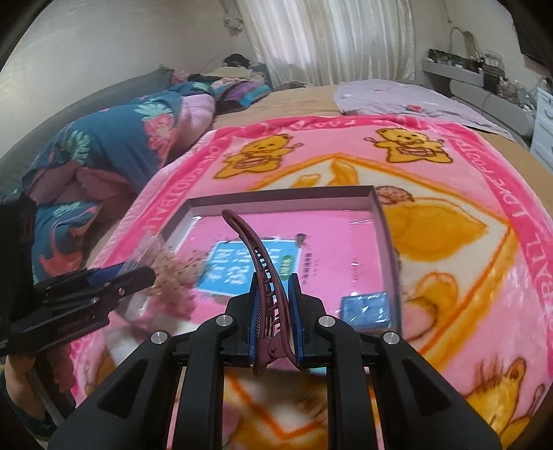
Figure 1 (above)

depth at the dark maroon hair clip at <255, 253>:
5 inches
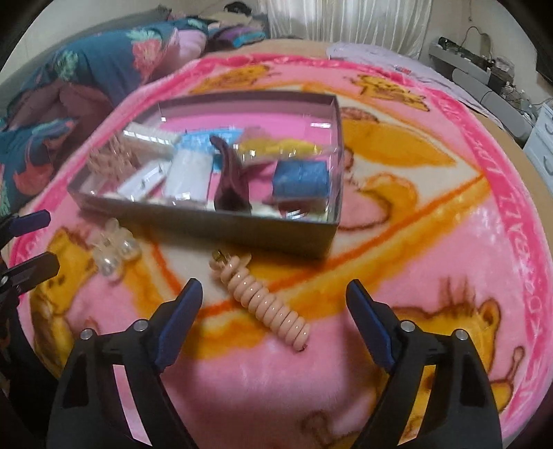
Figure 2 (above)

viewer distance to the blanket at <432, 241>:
6 inches
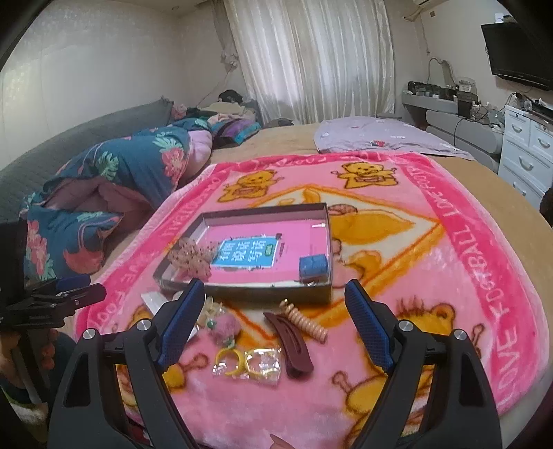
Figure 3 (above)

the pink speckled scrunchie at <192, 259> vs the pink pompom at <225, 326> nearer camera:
the pink pompom
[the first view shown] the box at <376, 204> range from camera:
10 inches
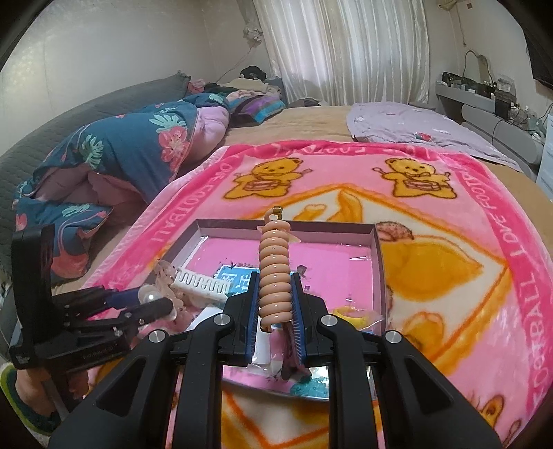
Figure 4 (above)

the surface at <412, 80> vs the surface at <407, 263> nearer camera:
the surface at <407, 263>
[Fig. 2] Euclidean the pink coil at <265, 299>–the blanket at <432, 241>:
6 inches
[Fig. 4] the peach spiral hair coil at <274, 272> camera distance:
4 inches
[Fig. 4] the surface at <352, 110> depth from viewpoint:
44 inches
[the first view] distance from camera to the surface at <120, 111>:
16 inches
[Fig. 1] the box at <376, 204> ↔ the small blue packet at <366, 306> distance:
6 inches
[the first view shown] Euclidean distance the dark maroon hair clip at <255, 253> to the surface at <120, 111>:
25 inches
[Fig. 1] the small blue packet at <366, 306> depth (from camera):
6 inches
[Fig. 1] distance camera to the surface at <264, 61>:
80 inches
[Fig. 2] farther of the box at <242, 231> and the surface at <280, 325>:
the box at <242, 231>
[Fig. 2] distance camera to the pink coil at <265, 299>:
4 inches
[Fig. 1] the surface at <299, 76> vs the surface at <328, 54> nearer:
the surface at <328, 54>
